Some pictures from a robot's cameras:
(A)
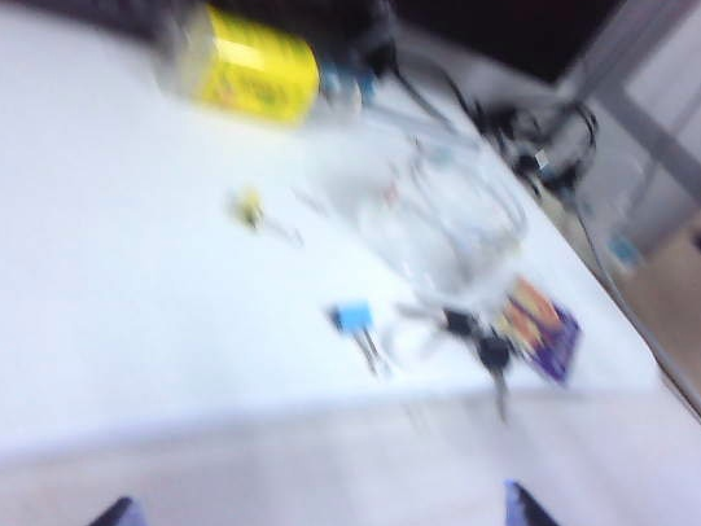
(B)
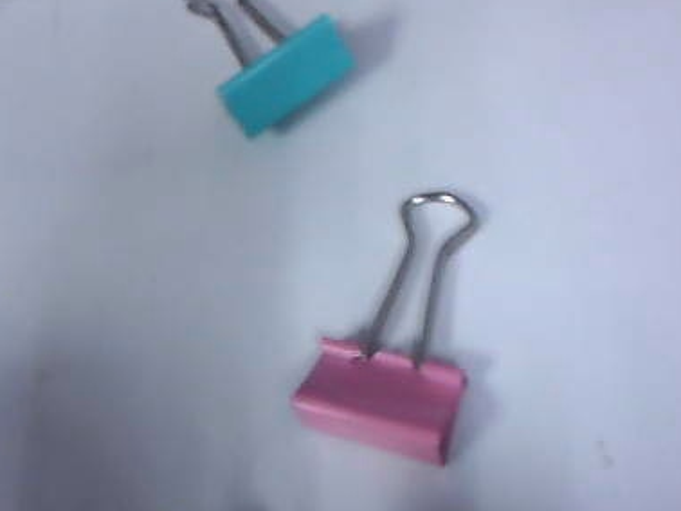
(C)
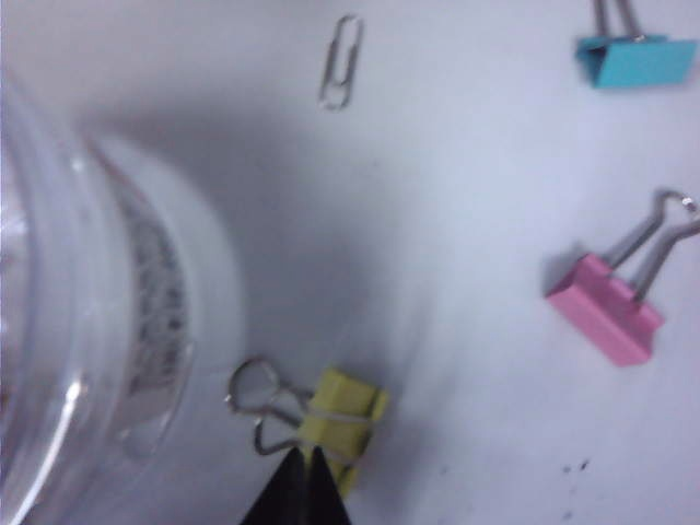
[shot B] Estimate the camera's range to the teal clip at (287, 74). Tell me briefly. That's 162 mm.
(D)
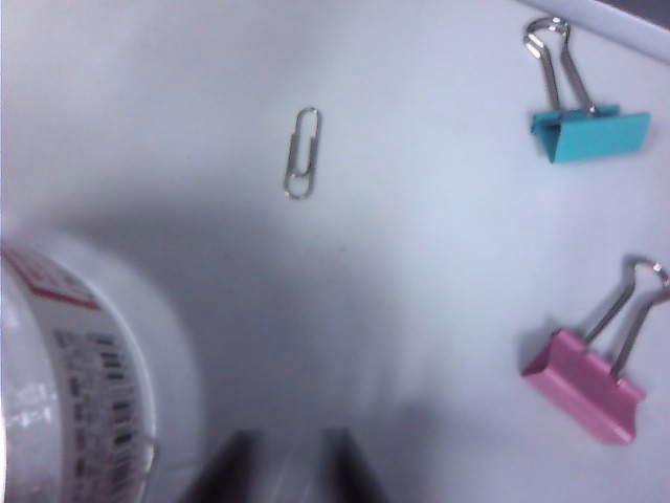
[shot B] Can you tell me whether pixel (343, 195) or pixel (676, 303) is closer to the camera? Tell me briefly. That's pixel (676, 303).
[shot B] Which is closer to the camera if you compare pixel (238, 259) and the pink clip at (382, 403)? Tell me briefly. That would be the pink clip at (382, 403).
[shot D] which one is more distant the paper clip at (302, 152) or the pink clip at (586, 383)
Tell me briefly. It's the paper clip.
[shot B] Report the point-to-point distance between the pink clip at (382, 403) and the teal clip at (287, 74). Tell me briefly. The distance is about 68 mm.
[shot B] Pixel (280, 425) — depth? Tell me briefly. 145 mm from the camera.
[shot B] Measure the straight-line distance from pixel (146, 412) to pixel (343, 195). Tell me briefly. Close to 56 mm.
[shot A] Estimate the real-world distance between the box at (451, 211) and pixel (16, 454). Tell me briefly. Looks like 283 mm.
